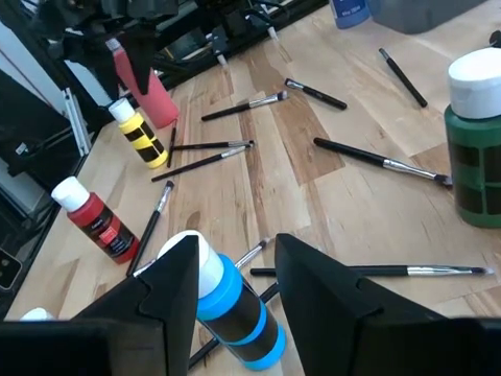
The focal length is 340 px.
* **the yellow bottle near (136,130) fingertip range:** 35.8 centimeters.
